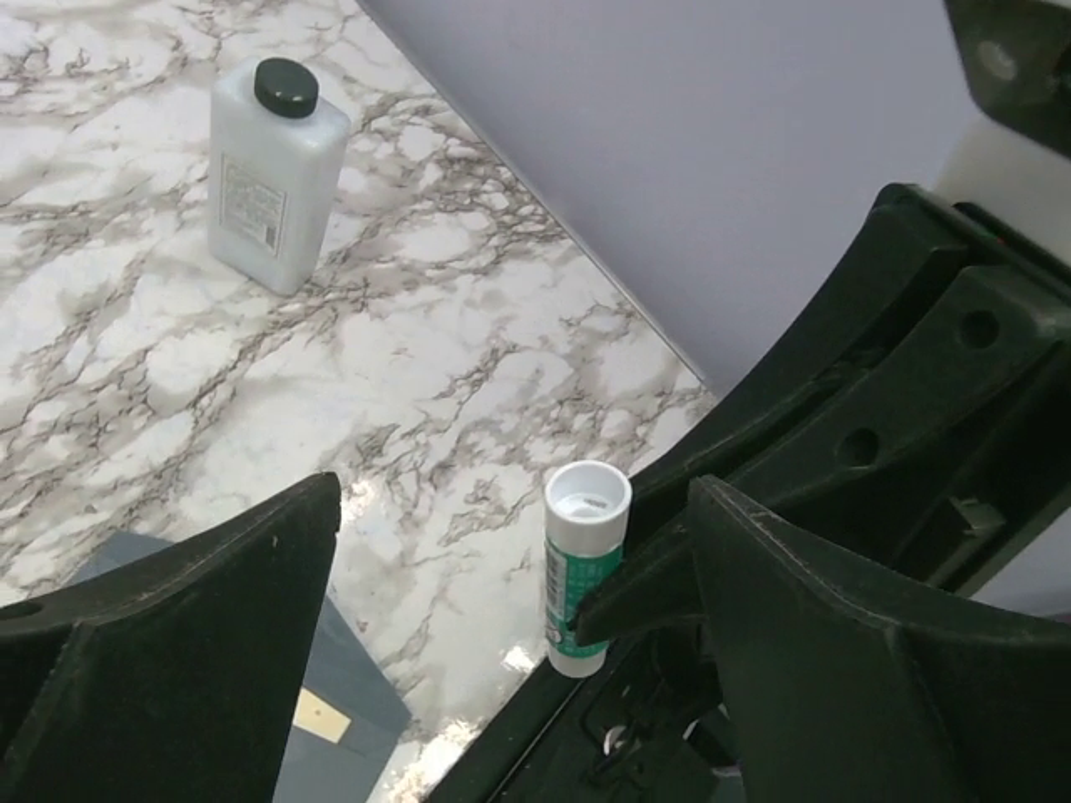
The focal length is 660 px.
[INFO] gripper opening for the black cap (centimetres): 3.5
